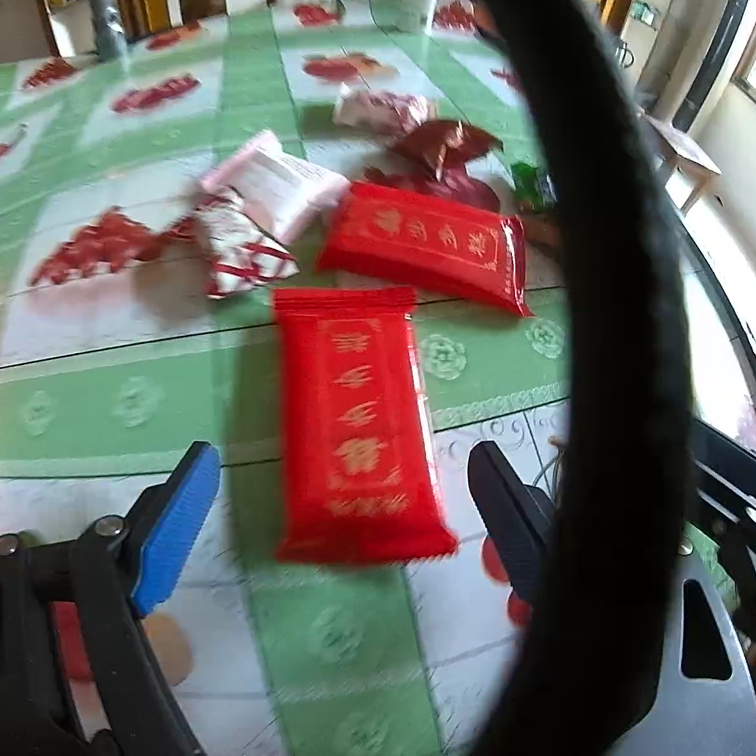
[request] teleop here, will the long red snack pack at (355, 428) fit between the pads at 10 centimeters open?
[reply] yes
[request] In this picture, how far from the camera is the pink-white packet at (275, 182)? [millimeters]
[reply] 196 millimeters from the camera.
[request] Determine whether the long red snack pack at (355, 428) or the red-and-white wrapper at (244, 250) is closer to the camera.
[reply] The long red snack pack is closer.
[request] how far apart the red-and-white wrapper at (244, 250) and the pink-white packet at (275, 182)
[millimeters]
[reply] About 53 millimeters.
